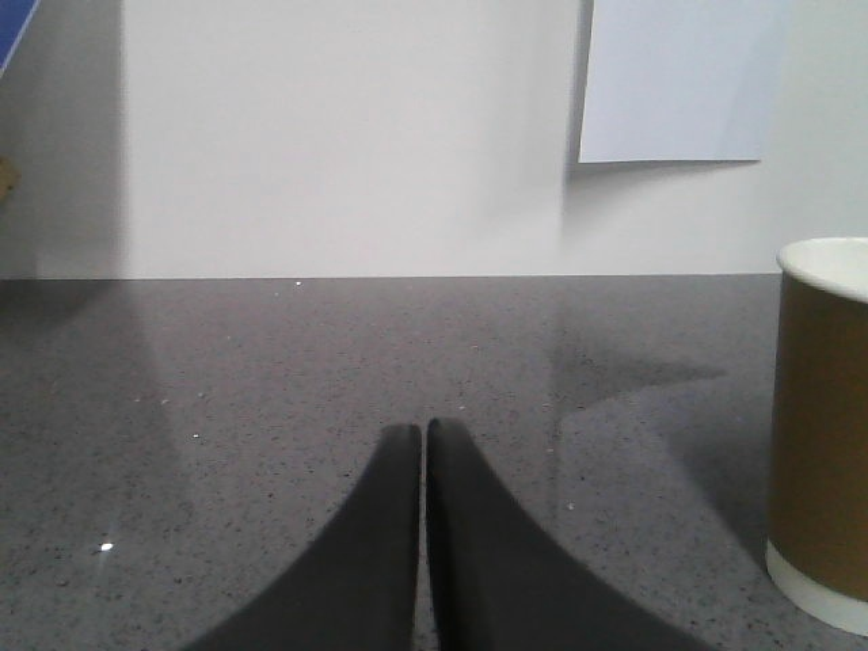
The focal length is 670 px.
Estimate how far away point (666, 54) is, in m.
0.576
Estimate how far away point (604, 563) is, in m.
0.278
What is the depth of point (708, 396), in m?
0.420
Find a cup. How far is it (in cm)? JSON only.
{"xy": [818, 491], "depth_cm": 24.1}
